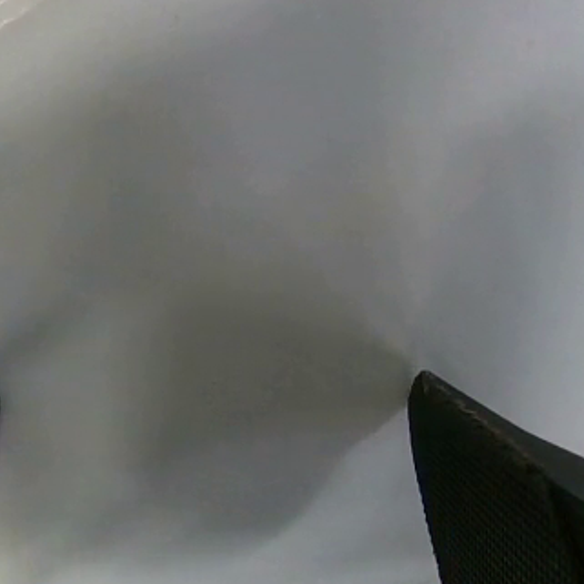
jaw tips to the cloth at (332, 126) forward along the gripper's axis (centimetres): 3.2
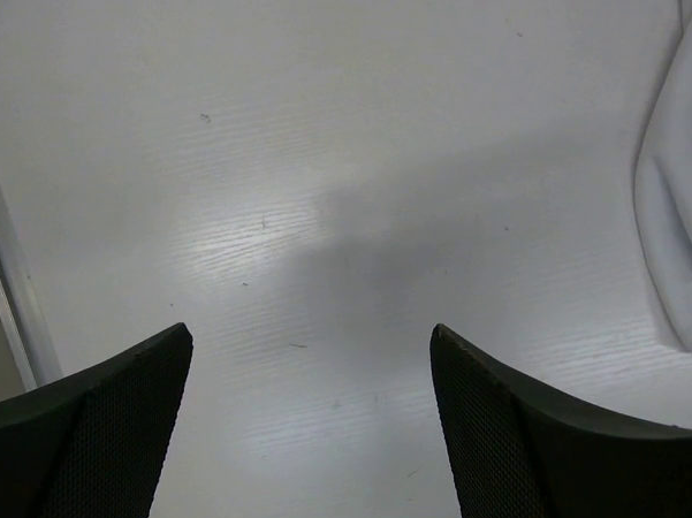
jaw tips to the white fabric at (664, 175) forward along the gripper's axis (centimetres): 16.1
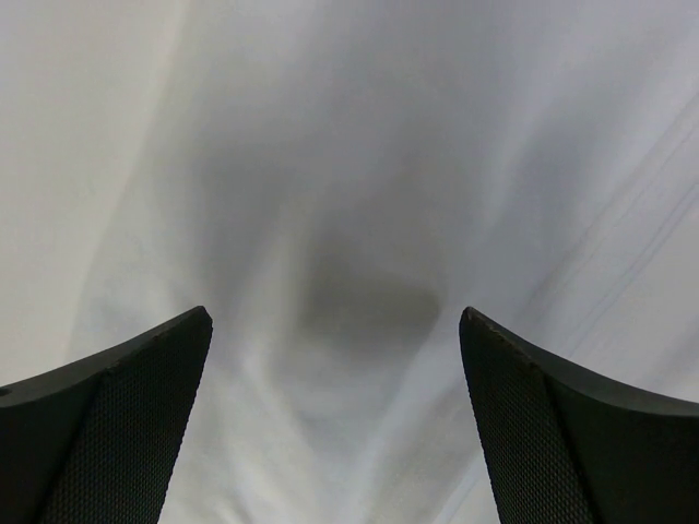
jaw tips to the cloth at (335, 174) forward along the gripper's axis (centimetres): 4.0
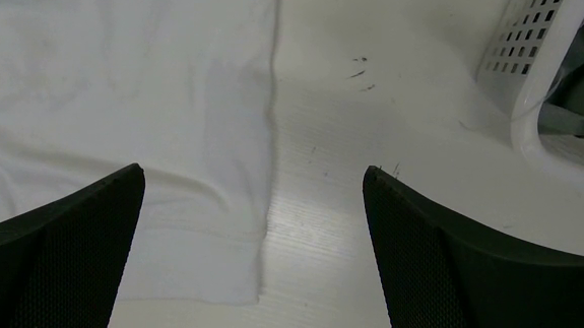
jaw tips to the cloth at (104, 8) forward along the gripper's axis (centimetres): 14.2
